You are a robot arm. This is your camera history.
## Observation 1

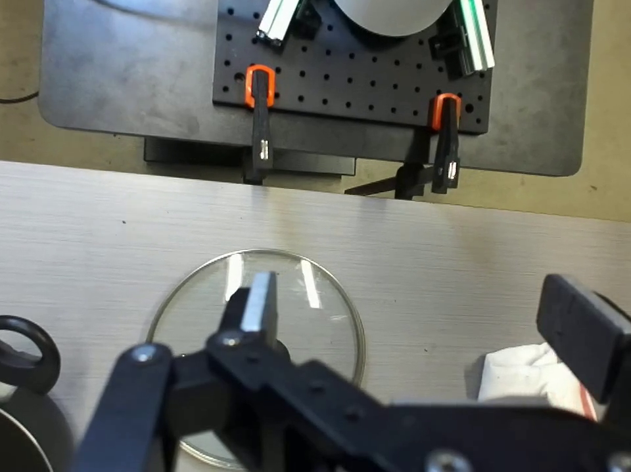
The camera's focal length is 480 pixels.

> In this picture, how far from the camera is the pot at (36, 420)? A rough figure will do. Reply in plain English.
The pot at (36, 420) is at a depth of 43 centimeters.
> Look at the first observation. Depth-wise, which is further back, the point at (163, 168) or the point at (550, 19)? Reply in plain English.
Of the point at (163, 168) and the point at (550, 19), the more distant from the viewpoint is the point at (163, 168).
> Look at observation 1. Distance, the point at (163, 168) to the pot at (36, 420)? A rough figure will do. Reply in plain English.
The point at (163, 168) and the pot at (36, 420) are 97 centimeters apart.
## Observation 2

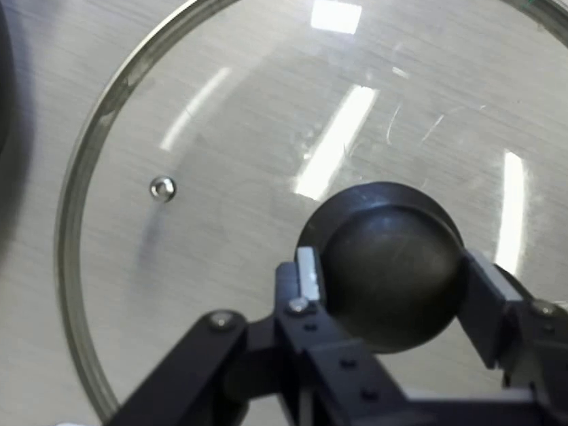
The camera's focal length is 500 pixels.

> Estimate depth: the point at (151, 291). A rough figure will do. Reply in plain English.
The depth of the point at (151, 291) is 32 centimeters.
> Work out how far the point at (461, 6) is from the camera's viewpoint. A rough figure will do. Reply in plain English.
The point at (461, 6) lies at roughly 28 centimeters from the camera.
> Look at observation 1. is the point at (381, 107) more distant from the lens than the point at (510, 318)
No.
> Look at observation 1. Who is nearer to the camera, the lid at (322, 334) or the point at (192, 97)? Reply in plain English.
Of the lid at (322, 334) and the point at (192, 97), the lower depth value goes to the point at (192, 97).
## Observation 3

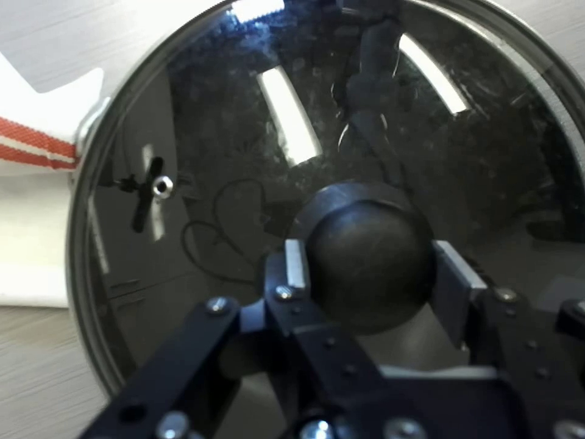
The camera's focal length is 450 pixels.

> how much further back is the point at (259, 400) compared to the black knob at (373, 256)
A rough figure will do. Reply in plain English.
Relative to the black knob at (373, 256), the point at (259, 400) is further back by 6 centimeters.
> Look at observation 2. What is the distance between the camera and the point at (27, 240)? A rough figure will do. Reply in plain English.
The point at (27, 240) appears at a camera distance of 33 centimeters.
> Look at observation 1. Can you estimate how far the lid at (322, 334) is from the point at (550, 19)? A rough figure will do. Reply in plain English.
From the point at (550, 19) to the lid at (322, 334) it is 46 centimeters.
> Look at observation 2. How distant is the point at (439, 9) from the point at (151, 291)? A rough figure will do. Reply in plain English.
Between the point at (151, 291) and the point at (439, 9), the distance is 24 centimeters.
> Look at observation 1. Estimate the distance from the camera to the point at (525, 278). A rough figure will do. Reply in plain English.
Looking through the camera, the point at (525, 278) is about 63 centimeters away.
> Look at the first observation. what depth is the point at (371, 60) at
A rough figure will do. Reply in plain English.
The distance from the camera to the point at (371, 60) is 51 centimeters.
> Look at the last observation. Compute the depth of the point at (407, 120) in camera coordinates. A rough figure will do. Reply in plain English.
The range from the camera to the point at (407, 120) is 19 centimeters.
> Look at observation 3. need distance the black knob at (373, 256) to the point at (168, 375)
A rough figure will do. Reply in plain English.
Measured point to point, the black knob at (373, 256) and the point at (168, 375) are 8 centimeters apart.
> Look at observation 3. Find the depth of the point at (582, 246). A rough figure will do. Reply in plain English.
The point at (582, 246) sits 20 centimeters from the camera.
